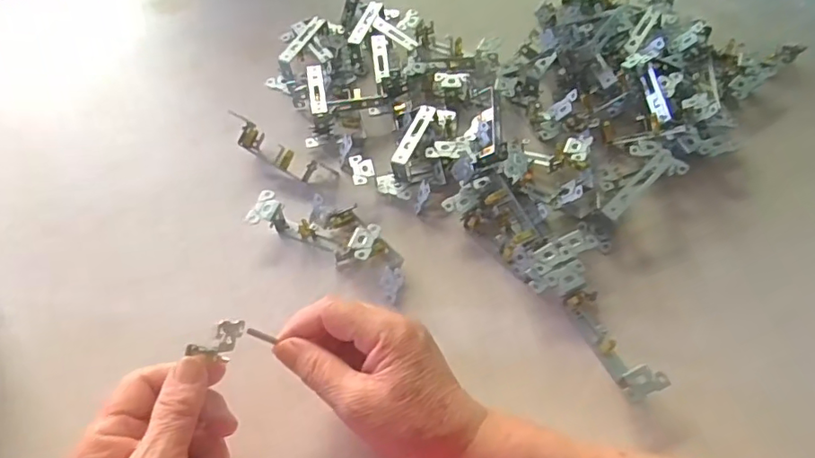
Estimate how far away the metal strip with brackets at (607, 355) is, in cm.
39.8
